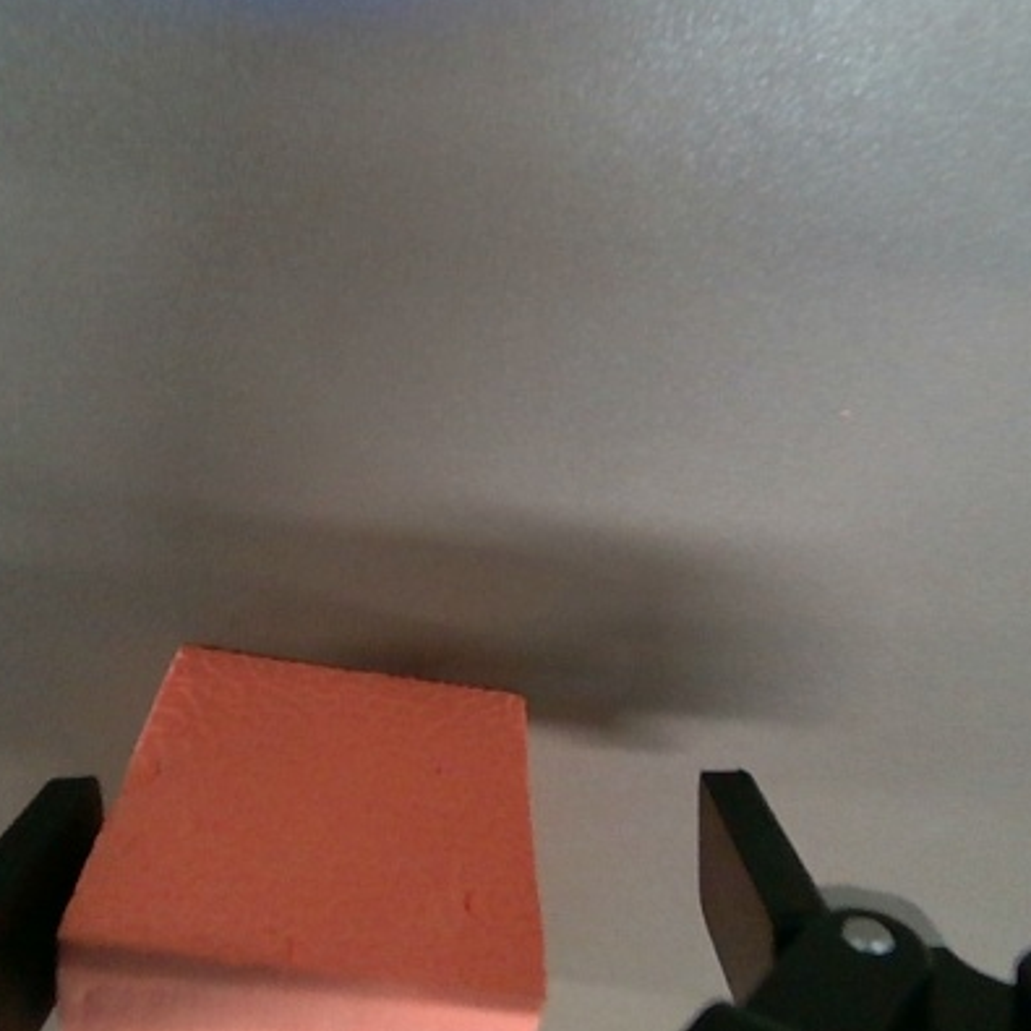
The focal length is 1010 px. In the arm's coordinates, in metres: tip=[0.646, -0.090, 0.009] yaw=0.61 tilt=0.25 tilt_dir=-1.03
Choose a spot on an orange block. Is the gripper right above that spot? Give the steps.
Orange block: pixel (311, 873)
Spot straight below the gripper: (404, 794)
Offset right in the picture ~ -0.010 m
Offset up in the picture ~ 0.012 m (as if seen from straight overhead; perspective puts the point's pixel below the landing spot)
Picture right, in the arm's axes = (cos(yaw), sin(yaw)) = (cos(0.61), sin(0.61)) = (0.820, 0.573)
Picture up, in the arm's axes = (-sin(yaw), cos(yaw)) = (-0.573, 0.820)
Move = offset right * picture right + offset up * picture up = -0.010 * (0.820, 0.573) + 0.012 * (-0.573, 0.820) = (-0.015, 0.004) m
Goal = tip + move = (0.646, -0.090) + (-0.015, 0.004) = (0.631, -0.086) m
Distance to move = sqrt((-0.015)**2 + 0.004**2) = 0.016 m
Lined up (within 0.02 m)? 0.016 < 0.02, so yes
